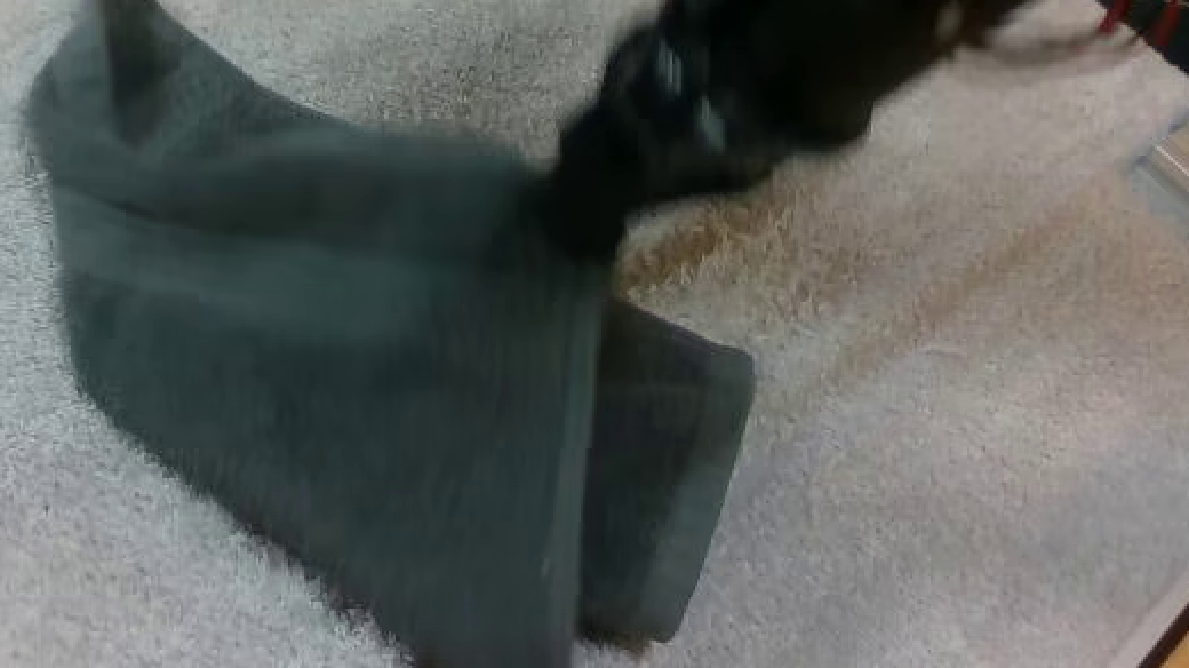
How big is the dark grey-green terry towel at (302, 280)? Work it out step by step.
True size ≈ 23.2 cm
Edge pixels: (39, 77), (694, 584)
Apparent size = √((694 - 39)² + (584 - 77)²) = 828 px
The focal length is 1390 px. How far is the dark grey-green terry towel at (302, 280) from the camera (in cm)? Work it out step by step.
Depth = focal length · true size / apparent size = 1390 · 23.2 / 828 = 38.9 cm
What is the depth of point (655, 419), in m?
0.400
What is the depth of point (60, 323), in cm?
36.6
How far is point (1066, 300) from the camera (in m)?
0.471
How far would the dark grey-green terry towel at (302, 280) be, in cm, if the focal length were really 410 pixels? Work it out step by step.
Depth = focal length · true size / apparent size = 410 · 23.2 / 828 = 11.5 cm
